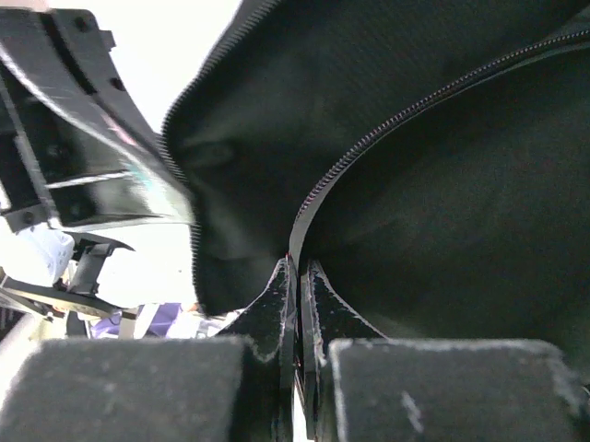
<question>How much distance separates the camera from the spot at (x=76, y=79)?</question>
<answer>Depth: 18.1cm.</answer>
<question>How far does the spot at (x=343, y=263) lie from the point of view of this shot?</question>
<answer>Looks like 16.8cm.</answer>
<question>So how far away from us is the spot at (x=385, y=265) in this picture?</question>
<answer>Roughly 17.4cm from the viewpoint.</answer>
